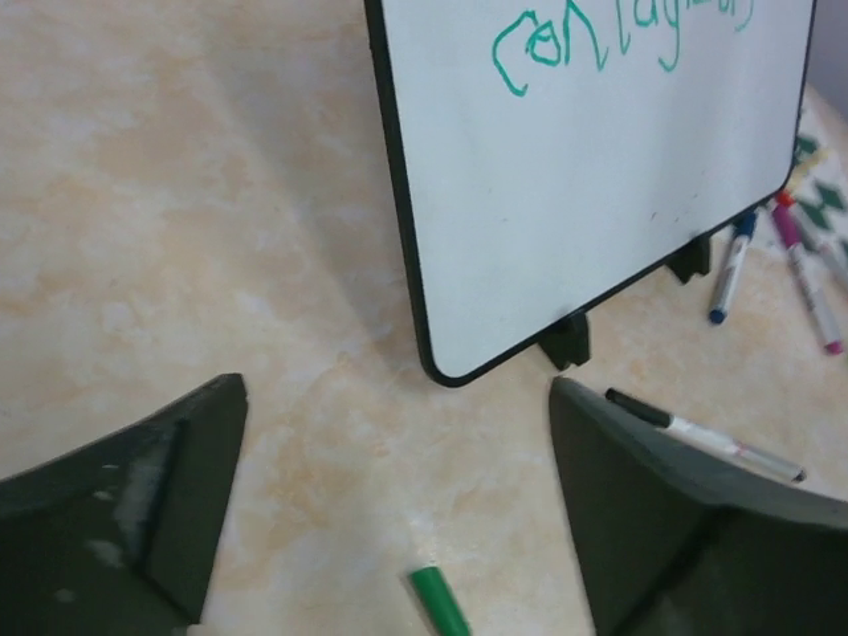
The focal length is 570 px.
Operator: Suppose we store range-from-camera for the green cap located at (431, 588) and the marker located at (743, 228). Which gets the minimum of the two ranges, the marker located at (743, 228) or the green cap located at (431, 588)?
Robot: the green cap
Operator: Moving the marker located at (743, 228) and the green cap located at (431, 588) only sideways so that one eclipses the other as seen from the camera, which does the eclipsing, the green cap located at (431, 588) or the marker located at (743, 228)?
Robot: the green cap
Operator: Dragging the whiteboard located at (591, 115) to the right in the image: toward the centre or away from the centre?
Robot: away from the centre
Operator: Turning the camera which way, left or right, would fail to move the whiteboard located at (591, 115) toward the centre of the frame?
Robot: left
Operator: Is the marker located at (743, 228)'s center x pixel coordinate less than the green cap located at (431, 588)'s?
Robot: no
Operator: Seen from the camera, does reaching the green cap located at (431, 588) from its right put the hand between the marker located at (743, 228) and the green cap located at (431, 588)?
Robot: yes
